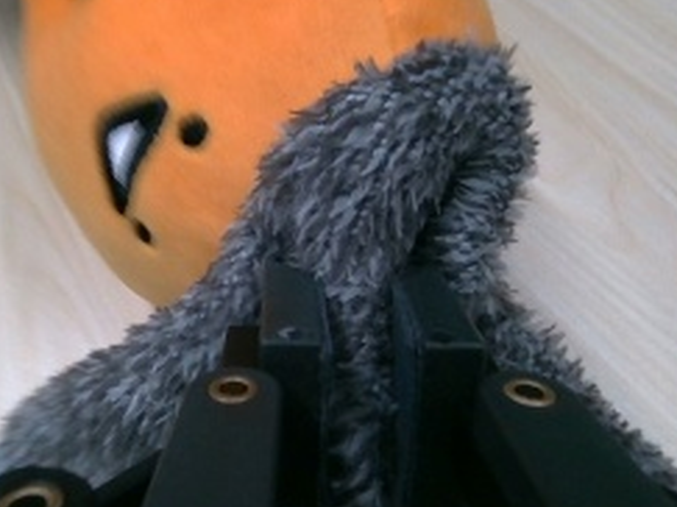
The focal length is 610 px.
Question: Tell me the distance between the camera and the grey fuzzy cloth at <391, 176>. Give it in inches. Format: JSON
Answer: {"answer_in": 3}

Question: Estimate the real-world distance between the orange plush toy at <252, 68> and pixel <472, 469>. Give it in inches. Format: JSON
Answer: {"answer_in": 3}

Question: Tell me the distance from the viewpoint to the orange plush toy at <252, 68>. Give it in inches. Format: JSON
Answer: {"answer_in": 4}

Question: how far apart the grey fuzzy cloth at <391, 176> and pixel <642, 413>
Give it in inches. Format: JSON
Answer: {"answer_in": 4}

